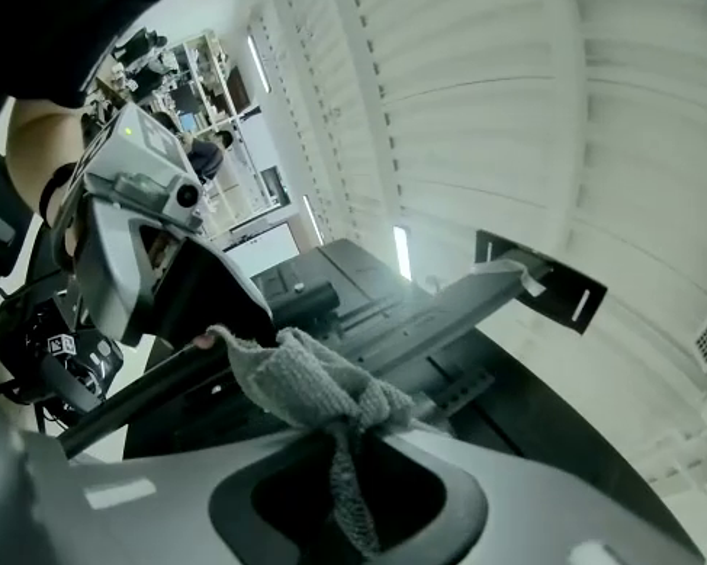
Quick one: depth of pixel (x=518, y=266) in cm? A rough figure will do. 27 centimeters
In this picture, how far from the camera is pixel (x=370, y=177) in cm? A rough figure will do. 271 centimeters
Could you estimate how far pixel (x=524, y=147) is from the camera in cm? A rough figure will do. 101 centimeters
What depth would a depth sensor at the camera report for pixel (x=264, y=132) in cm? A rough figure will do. 422 centimeters
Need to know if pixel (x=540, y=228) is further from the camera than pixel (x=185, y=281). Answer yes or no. yes
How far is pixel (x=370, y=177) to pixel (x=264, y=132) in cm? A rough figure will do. 324 centimeters
